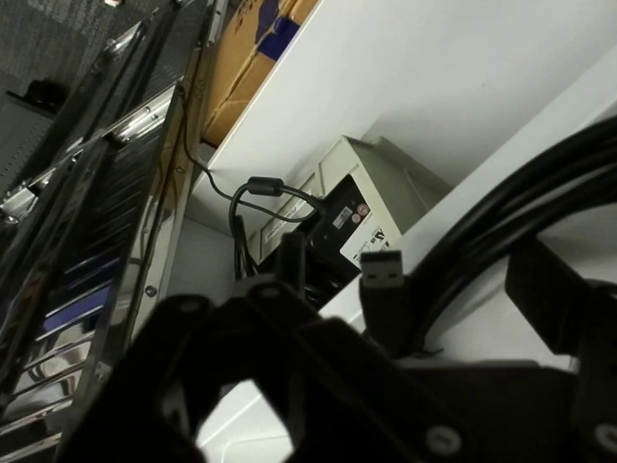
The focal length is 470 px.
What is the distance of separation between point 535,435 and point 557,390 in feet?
0.046

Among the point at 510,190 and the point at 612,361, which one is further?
the point at 510,190

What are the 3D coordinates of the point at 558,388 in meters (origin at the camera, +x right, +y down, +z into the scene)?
(0.047, 0.030, 0.088)

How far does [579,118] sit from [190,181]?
1.565 feet

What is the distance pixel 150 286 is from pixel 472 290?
34.8 centimetres

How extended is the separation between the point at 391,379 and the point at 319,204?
0.392 meters

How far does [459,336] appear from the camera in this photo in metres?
0.188

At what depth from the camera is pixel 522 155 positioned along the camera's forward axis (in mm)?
169

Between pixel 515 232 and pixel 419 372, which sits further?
pixel 515 232

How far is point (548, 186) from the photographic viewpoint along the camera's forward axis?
152 mm

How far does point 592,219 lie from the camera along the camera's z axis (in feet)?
0.550

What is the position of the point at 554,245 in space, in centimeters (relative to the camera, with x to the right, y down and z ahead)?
(9.2, 0.5, 17.3)

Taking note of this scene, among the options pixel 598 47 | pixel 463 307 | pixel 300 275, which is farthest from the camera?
pixel 598 47

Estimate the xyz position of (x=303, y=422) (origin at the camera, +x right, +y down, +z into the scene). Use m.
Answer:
(-0.001, 0.041, 0.100)

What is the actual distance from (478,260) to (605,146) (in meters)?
0.053

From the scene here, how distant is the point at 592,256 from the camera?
17.9 centimetres

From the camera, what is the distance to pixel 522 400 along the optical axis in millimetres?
85

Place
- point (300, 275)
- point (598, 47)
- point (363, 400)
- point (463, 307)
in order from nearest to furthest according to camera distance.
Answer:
point (363, 400) < point (300, 275) < point (463, 307) < point (598, 47)

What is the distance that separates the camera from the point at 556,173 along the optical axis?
0.151 meters

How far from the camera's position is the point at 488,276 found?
0.557 ft

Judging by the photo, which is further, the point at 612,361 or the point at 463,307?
the point at 463,307

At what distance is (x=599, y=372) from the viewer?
8.2 centimetres

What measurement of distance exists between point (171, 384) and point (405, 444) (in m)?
0.045
